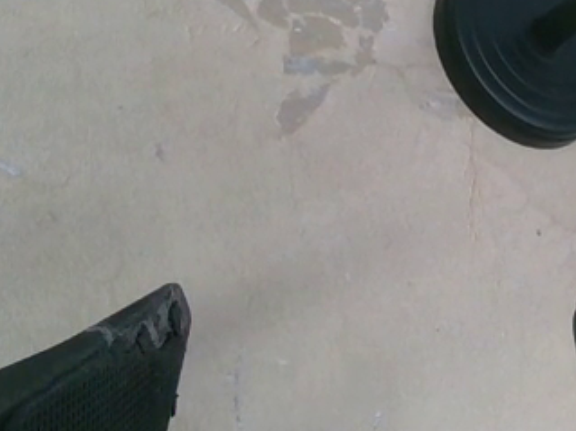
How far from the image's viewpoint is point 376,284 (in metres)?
0.334

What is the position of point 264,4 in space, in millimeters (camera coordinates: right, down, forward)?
(-9, -95, 352)

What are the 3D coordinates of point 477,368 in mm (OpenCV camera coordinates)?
(85, 68, 340)

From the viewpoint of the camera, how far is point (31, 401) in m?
0.101

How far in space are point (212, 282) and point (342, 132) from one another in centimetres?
9.0

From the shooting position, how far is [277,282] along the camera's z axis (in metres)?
0.318

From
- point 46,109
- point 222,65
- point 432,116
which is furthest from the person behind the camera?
point 432,116

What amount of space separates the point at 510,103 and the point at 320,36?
0.324ft

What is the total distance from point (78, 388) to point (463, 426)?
0.821 feet

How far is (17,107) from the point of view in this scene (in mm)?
301

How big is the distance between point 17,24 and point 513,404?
257 mm

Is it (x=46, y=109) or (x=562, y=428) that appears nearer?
(x=46, y=109)

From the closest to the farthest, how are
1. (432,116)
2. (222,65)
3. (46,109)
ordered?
(46,109)
(222,65)
(432,116)

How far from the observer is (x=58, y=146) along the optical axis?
303mm

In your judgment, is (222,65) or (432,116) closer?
(222,65)

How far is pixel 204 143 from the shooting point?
0.323 metres

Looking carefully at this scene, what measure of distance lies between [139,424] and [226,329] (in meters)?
0.172

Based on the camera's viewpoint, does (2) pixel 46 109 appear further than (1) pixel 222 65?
No

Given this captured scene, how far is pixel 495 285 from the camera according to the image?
0.356m

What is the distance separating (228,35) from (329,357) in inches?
5.64

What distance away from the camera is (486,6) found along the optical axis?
382mm

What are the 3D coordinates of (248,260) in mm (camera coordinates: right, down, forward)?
(-14, 17, 316)

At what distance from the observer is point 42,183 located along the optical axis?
297 millimetres
